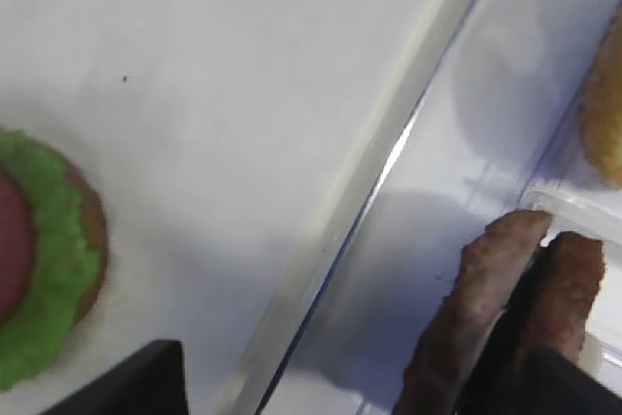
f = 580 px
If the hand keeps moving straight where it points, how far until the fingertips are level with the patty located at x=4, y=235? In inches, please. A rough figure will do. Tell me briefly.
About 5 inches along the axis.
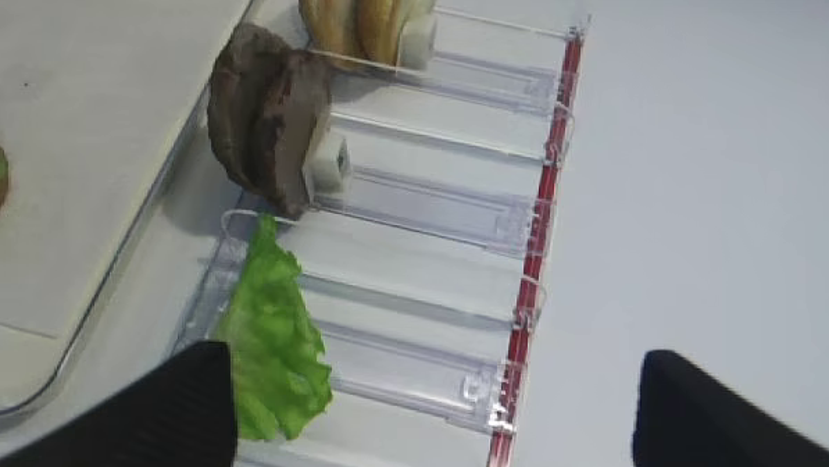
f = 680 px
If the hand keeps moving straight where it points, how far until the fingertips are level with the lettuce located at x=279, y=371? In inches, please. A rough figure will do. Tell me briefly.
About 6 inches along the axis.
